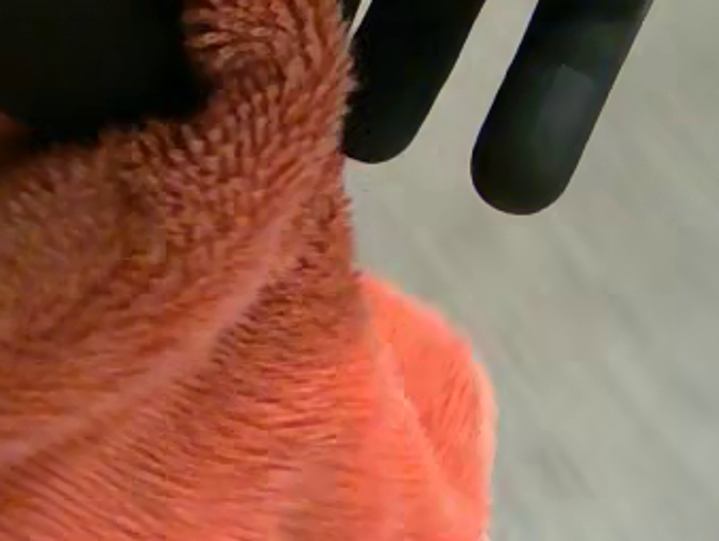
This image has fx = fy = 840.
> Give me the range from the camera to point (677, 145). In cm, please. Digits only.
62.9
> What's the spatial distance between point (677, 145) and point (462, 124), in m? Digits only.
0.162
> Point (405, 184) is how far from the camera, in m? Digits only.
0.710
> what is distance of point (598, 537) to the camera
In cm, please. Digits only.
62.5
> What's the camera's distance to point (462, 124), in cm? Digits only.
69.6
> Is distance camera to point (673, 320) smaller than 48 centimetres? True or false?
false
